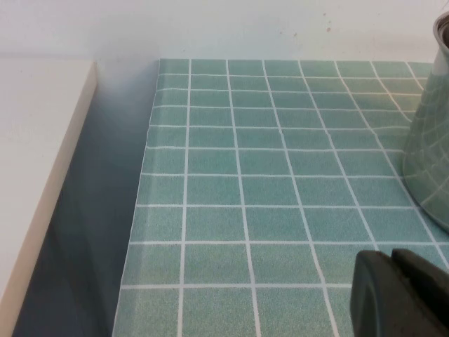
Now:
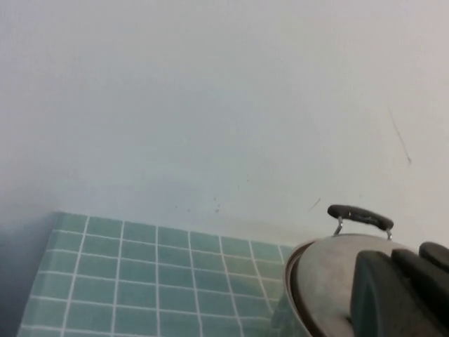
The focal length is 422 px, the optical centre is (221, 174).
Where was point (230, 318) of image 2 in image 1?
[362, 130]
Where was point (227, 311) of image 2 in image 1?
[357, 124]
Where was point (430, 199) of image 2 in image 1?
out of view
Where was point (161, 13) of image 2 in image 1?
out of view
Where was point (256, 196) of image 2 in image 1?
[375, 1]
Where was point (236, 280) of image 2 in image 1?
[362, 98]
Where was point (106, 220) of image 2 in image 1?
[209, 61]
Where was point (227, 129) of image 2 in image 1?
out of view
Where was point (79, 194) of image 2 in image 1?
[177, 34]
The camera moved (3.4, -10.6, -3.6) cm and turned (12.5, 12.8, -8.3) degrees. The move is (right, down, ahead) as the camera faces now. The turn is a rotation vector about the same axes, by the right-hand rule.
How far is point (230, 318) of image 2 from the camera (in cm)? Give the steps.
In image 1: (362, 130)
Lens distortion: small
Corrected for the turn = (362, 130) rotated by (-12.5, -12.8, 8.3) degrees = (261, 236)
Parallax in y = 236 - 318 = -82 px
Pixels from centre = 236 - 174 = 62 px
Depth = (focal length × move down - pixels from centre × move ahead) / parallax = (422 × (-10.6) - 62 × (-3.6)) / (-82) = (-4473.2 - (-223.2)) / (-82) = -4250 / (-82) = 51.8 cm
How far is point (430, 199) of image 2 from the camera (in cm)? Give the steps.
In image 1: out of view, so can't triangulate
Depth ≈ 67.3 cm
